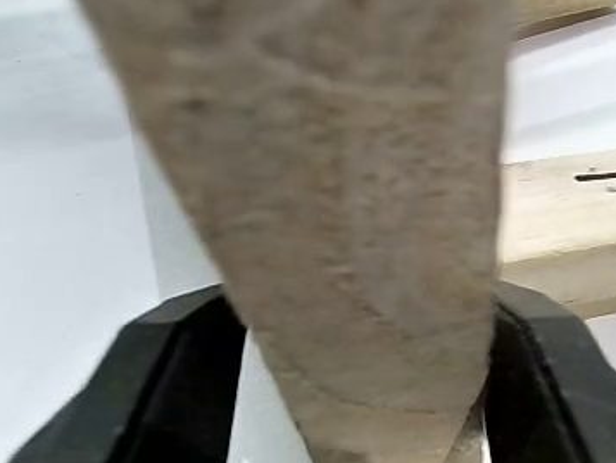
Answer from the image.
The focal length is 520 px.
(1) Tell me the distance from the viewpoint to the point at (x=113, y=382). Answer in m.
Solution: 0.066 meters or so.
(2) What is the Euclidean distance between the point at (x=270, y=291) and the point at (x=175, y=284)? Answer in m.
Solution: Approximately 0.116 meters.
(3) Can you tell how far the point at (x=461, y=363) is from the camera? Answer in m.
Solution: It's 0.070 meters away.
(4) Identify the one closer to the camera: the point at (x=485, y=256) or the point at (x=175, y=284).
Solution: The point at (x=485, y=256).
